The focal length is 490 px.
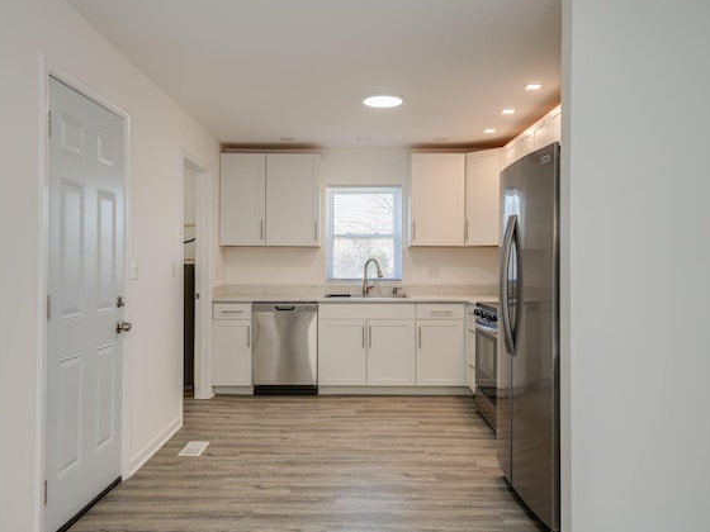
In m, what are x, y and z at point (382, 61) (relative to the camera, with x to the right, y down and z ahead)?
(0.16, -1.23, 2.92)

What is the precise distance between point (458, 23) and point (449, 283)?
321 centimetres

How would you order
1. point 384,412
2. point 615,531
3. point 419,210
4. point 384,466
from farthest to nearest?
1. point 419,210
2. point 384,412
3. point 384,466
4. point 615,531

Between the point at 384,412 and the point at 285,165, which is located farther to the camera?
the point at 285,165

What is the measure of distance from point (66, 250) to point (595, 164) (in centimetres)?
232

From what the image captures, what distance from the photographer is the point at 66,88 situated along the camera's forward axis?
2.23 meters

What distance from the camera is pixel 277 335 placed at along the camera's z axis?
183 inches

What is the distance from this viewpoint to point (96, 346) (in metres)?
2.51

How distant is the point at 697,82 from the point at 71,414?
121 inches

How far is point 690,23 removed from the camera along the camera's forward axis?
1957 millimetres

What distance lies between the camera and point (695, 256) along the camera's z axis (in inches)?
76.6

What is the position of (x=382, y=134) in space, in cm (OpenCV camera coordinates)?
(26, -125, 464)

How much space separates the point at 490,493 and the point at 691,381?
1.23m

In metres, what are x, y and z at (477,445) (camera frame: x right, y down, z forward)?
(0.85, 1.25, 3.42)

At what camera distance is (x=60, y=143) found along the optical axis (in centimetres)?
218

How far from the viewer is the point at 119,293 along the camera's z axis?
273cm

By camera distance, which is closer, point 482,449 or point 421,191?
point 482,449

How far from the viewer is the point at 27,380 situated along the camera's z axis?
1.93 m

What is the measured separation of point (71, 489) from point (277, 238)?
304 centimetres

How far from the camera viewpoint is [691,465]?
1950 millimetres

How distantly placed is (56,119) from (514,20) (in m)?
2.21

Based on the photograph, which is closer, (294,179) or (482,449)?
(482,449)

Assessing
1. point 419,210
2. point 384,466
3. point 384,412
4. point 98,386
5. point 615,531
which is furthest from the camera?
point 419,210
